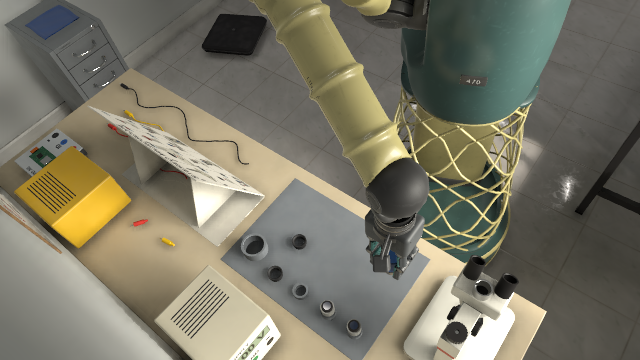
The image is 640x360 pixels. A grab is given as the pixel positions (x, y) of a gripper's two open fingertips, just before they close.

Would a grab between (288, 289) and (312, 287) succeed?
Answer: Yes

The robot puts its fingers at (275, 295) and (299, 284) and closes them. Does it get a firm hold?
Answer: No

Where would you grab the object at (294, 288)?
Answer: [[288, 296], [312, 286]]

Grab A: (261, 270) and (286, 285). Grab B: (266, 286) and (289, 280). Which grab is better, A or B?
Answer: A

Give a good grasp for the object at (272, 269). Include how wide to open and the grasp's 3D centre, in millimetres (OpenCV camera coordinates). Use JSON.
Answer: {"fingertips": [[264, 280], [287, 269]], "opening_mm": 62, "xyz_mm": [-110, 238, 1135]}

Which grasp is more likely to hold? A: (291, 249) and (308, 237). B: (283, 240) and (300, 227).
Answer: A

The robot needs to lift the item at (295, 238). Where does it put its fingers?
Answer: [[289, 248], [308, 235]]

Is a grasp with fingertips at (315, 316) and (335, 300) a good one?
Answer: Yes

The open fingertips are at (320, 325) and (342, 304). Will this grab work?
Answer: Yes

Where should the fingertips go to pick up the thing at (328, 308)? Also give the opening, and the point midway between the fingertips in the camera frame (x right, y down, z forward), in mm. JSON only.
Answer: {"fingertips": [[317, 315], [339, 308]], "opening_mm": 52, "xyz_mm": [20, 308, 1054]}

